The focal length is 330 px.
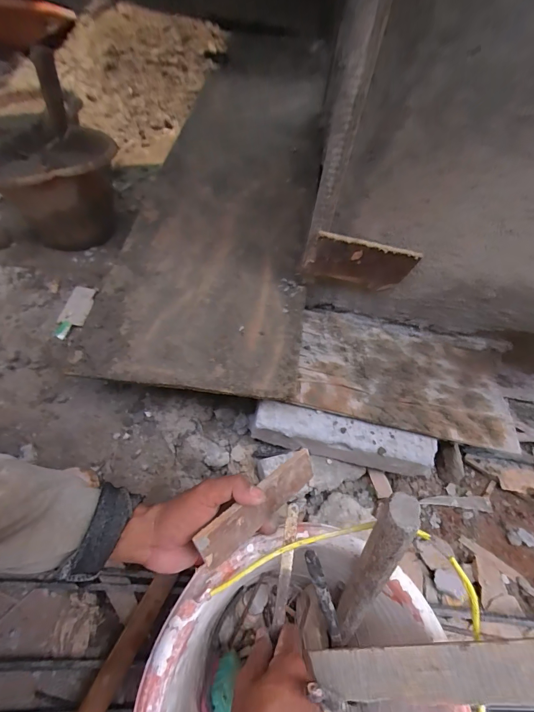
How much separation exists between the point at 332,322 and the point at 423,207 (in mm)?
237

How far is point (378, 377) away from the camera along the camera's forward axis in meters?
0.60

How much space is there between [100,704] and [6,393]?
0.51 m

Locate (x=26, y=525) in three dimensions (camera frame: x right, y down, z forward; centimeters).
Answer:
(-20.1, 14.2, 25.7)

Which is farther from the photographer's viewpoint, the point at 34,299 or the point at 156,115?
the point at 156,115

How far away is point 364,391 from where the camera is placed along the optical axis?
57.4 cm

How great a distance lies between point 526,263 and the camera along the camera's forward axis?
55.0 cm

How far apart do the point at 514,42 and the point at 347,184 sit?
0.634 ft

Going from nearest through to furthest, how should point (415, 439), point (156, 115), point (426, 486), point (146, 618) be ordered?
point (146, 618)
point (415, 439)
point (426, 486)
point (156, 115)

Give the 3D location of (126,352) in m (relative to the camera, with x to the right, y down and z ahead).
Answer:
(-0.226, -0.004, 0.523)

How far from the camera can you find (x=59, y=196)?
0.63m

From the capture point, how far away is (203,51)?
1.12m

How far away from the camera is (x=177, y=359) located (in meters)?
0.53

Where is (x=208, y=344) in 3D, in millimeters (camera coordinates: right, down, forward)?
(-98, -16, 549)

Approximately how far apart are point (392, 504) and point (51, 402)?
603 mm

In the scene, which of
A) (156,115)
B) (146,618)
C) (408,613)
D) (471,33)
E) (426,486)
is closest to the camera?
(408,613)

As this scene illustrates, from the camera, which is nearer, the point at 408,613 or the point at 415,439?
the point at 408,613

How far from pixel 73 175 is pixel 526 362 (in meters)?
0.98

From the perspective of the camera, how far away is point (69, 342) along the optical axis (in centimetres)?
67.3

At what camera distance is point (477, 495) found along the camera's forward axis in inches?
24.86

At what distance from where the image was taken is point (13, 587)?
1.449 ft

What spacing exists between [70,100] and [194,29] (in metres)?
0.59

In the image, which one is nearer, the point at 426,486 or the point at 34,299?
the point at 426,486
